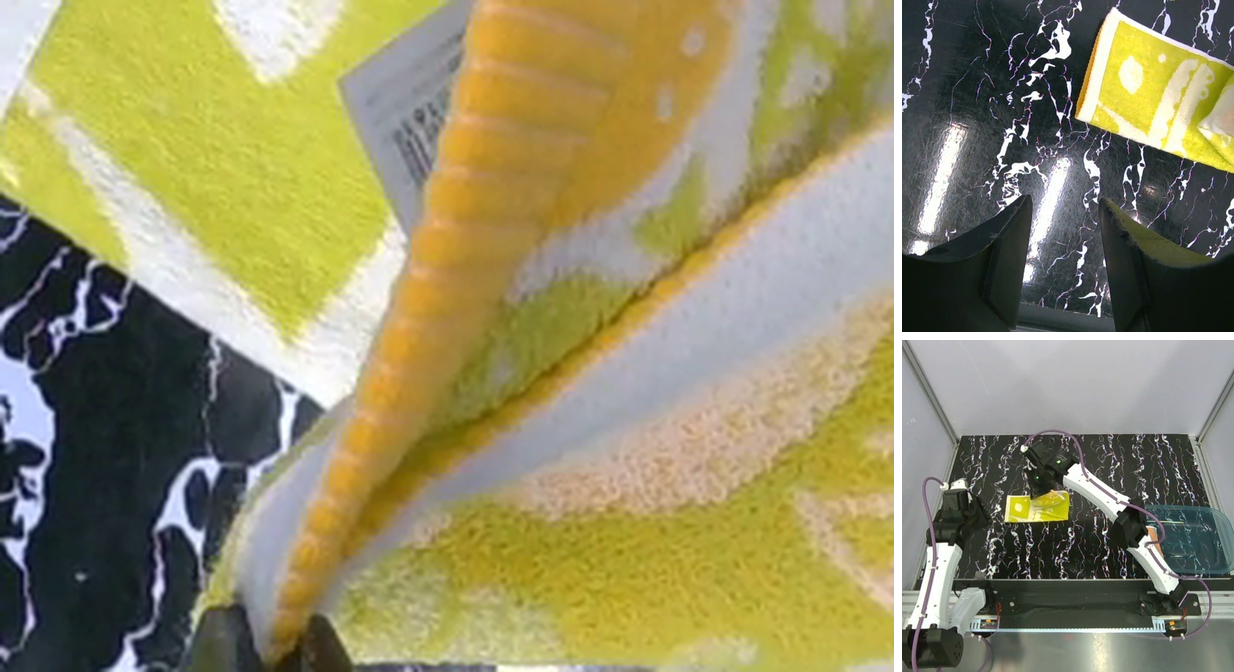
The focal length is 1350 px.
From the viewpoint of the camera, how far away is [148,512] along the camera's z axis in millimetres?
299

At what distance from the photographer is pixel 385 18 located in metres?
0.256

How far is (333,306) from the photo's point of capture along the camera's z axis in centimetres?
26.8

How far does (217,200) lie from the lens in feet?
0.875

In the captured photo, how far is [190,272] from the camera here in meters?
0.270

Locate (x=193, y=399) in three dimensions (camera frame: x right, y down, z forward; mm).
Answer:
(-56, 14, 290)

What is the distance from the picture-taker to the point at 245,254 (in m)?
0.268

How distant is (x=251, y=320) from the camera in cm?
27.1

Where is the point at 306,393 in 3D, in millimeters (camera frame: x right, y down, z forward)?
(-30, 12, 282)

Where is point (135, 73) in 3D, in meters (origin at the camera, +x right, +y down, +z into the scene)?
(-0.062, -0.051, 0.264)

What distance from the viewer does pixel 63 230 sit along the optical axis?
0.273 metres

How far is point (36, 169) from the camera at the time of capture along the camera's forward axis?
0.879 feet
